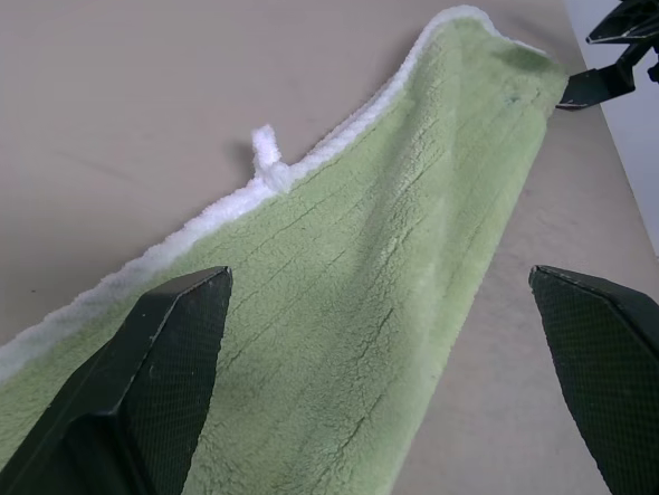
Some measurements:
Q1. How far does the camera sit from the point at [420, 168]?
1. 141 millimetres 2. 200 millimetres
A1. 2

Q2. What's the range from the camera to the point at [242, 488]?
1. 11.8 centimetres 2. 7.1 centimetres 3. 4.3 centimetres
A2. 1

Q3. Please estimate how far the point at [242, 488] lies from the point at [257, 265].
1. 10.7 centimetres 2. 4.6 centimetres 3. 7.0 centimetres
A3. 3

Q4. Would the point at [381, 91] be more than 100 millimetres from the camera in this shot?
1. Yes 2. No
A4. 1

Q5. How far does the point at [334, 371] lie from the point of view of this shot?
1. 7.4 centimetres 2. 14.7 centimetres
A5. 2

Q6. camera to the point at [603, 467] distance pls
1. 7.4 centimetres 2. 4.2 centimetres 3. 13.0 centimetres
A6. 1

